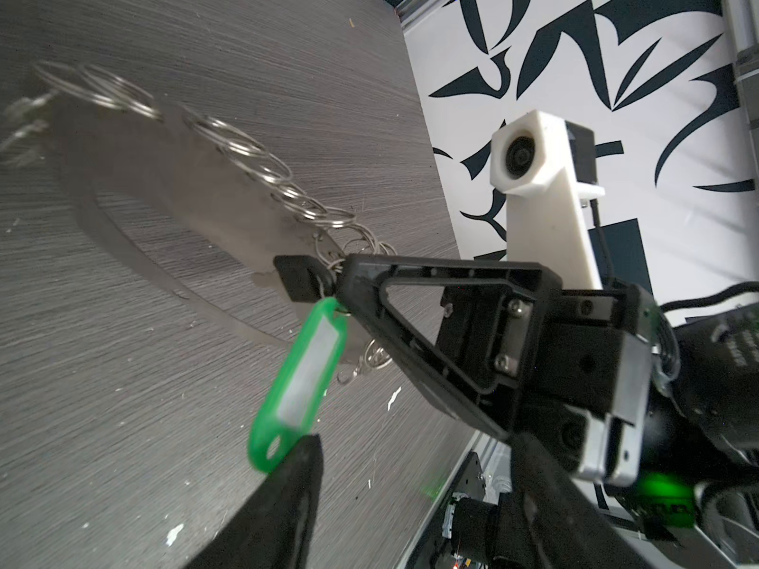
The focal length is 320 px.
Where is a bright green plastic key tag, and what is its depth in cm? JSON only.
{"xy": [283, 421], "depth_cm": 8.8}
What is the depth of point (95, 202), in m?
0.208
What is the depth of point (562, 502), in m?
0.063
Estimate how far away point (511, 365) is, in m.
0.122
